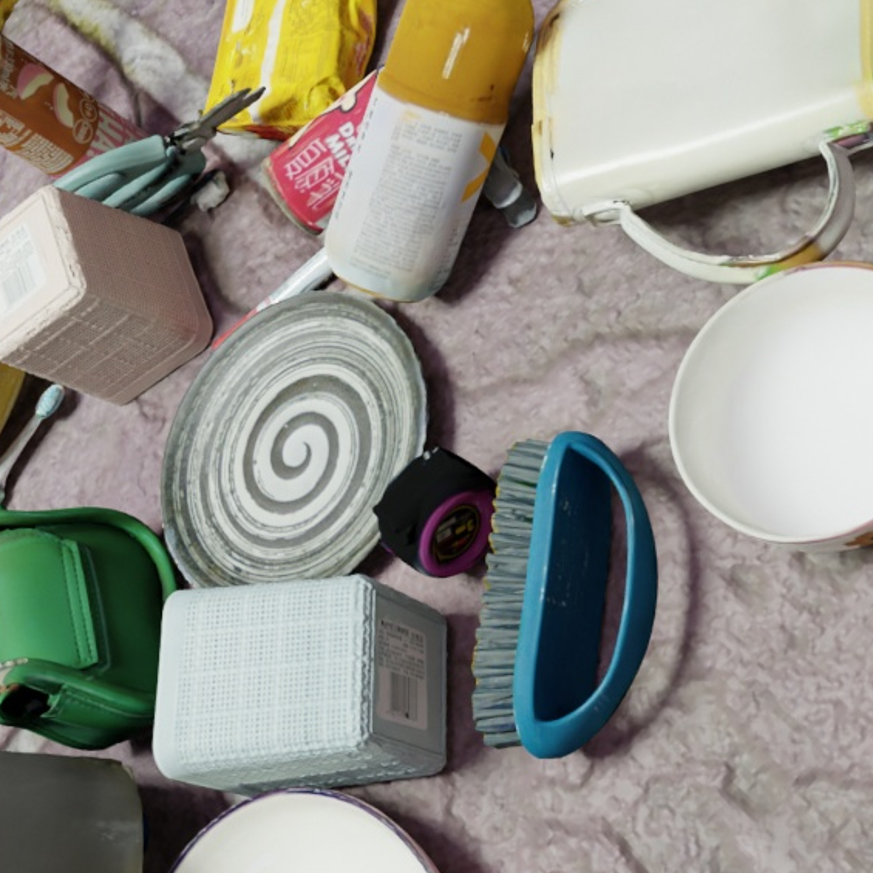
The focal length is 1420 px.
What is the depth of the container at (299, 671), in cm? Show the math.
Opposite edges: (156, 686), (446, 686)
Real span across the line of sight ≈ 13.5 cm
Span in the image = 446 - 156 = 290 px
Distance from the camera = focal length · real span / span in the image = 1420 · 13.5 / 290 = 66.1 cm
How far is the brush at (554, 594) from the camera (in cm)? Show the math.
Opposite edges: (587, 433), (542, 758)
Real span across the line of sight ≈ 14.1 cm
Span in the image = √((587 - 542)² + (758 - 433)²) = 328 px
Distance from the camera = focal length · real span / span in the image = 1420 · 14.1 / 328 = 61.0 cm
